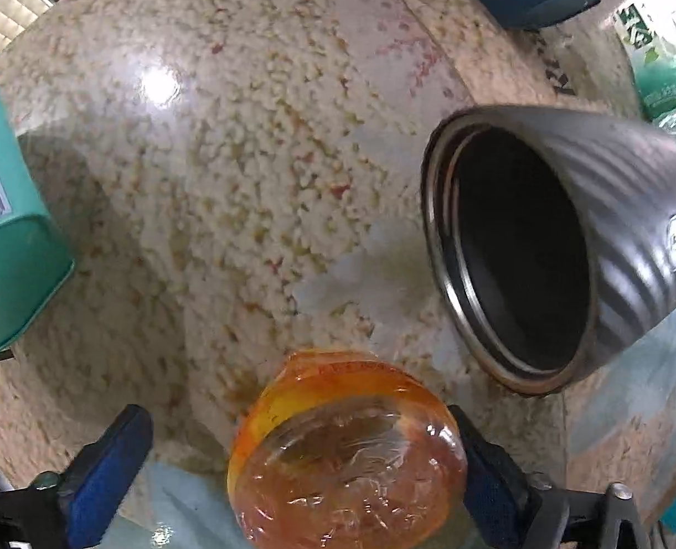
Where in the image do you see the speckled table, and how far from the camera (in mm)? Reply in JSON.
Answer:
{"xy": [205, 176], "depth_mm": 115}

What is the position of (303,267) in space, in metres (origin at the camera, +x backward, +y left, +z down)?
(-0.120, 0.012, -0.002)

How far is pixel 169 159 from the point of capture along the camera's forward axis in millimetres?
112

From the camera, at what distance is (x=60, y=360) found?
11.0cm

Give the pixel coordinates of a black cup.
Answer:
[565,243]

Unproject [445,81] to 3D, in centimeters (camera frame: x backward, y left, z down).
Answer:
(-12.2, -4.7, -8.2)

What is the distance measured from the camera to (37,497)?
0.04 m

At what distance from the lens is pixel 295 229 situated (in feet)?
0.39

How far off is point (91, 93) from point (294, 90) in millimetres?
92

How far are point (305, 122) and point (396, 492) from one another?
124 mm

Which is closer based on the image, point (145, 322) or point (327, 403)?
point (327, 403)

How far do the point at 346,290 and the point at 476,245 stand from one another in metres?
0.05

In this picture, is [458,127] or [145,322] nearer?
[458,127]

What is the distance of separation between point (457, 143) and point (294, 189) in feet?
0.19

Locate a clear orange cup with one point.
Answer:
[349,464]

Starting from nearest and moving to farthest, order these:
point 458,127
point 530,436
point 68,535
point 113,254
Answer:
1. point 68,535
2. point 458,127
3. point 113,254
4. point 530,436

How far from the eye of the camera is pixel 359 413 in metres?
0.07

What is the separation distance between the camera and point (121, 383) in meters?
0.12

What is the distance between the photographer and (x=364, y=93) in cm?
11.9

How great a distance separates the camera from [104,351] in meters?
0.11
